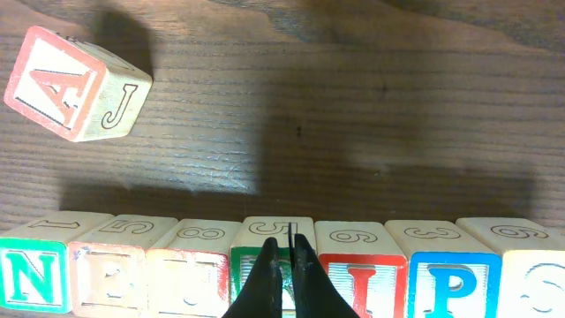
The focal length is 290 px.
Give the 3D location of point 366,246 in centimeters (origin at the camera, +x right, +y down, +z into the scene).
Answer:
(3.1, 3.1, 10.2)

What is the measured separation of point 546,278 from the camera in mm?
93

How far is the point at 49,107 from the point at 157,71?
4.2 centimetres

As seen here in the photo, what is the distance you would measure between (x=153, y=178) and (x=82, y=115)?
0.042m

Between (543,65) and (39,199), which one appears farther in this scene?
(39,199)

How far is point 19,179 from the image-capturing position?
5.31 inches

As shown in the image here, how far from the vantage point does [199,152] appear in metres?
0.127

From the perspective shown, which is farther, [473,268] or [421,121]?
[421,121]

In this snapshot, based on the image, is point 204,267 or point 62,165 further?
point 62,165

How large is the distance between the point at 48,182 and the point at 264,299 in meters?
0.131

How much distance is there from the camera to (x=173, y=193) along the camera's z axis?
130 mm

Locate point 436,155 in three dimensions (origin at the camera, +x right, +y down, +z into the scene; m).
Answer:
(0.065, -0.001, 0.119)

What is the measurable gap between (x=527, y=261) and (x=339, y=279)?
2.40 inches

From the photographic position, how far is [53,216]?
0.127 metres

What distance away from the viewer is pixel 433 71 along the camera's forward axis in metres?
0.115

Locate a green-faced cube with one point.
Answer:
[249,266]

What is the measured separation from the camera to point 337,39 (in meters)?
0.116

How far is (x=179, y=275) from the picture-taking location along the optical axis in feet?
0.335
